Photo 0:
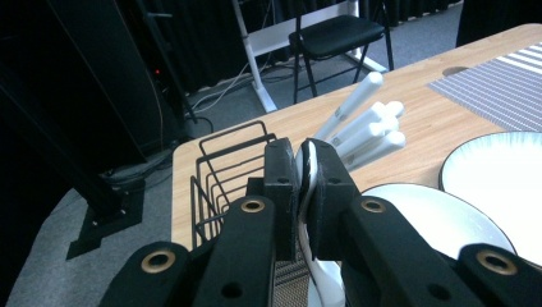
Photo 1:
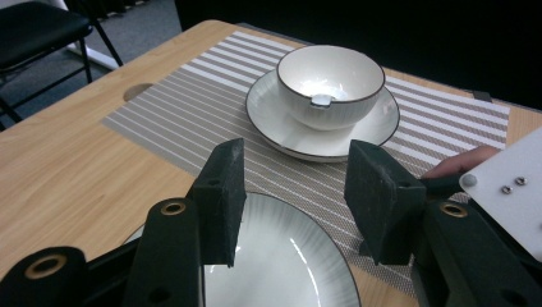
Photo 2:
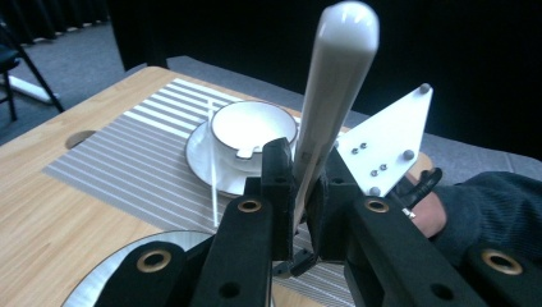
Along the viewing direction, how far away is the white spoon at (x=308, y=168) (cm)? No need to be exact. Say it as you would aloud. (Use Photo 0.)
nine centimetres
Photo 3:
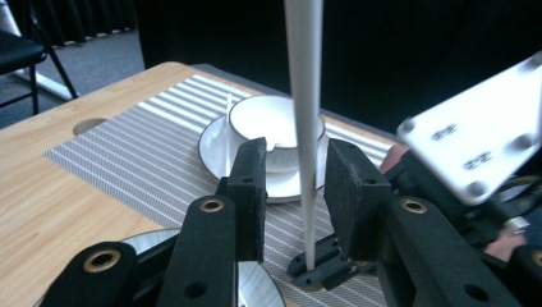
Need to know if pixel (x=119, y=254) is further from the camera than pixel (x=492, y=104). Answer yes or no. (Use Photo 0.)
yes
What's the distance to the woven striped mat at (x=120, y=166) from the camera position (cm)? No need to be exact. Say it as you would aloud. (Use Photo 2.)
thirty-nine centimetres
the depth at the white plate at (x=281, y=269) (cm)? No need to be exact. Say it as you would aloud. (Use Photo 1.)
twenty-two centimetres
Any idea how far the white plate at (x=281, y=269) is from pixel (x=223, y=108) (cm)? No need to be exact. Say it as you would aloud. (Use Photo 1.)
twenty-three centimetres
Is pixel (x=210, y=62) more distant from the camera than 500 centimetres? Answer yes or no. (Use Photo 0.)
no
